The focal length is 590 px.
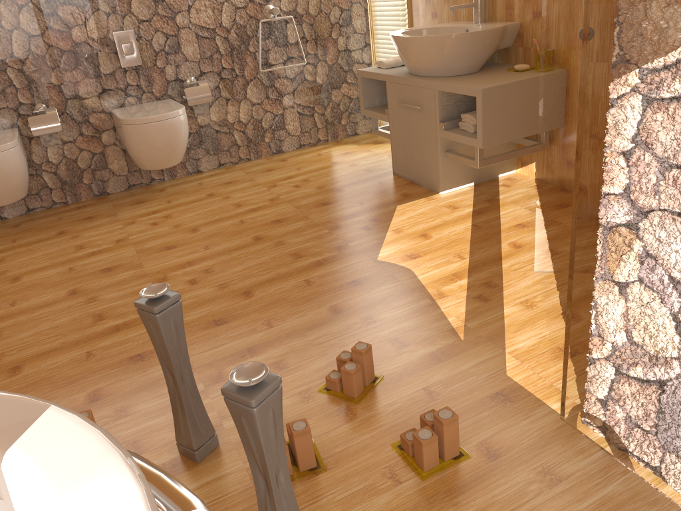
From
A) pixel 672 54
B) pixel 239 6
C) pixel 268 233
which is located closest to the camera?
pixel 672 54

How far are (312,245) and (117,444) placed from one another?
210 centimetres

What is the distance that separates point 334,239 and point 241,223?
0.58m

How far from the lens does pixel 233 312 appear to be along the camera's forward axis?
7.17 ft

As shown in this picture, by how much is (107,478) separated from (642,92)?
102 cm

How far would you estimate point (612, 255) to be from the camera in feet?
3.93

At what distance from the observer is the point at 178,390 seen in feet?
4.69

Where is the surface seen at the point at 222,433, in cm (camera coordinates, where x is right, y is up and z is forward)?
(-32, -48, 159)

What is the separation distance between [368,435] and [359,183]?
2037 mm

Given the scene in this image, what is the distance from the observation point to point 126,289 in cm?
246

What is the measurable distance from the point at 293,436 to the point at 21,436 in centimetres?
85

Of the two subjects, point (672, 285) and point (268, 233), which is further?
point (268, 233)

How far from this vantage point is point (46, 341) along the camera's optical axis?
7.04 ft

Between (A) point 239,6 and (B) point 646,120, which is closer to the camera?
(B) point 646,120

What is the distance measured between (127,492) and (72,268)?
2457 mm

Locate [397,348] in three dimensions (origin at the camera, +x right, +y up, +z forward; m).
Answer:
(0.18, -0.29, 1.86)

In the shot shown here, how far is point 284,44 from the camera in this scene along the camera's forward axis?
12.8 feet

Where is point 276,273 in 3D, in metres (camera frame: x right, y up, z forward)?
(-0.27, -0.07, 2.44)

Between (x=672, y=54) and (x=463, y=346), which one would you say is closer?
(x=672, y=54)

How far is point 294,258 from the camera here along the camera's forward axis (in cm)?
255

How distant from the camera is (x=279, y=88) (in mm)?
3972

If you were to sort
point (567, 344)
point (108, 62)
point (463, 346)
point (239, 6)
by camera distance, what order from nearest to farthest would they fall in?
point (567, 344) → point (463, 346) → point (108, 62) → point (239, 6)

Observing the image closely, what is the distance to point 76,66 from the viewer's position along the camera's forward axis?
3383 millimetres
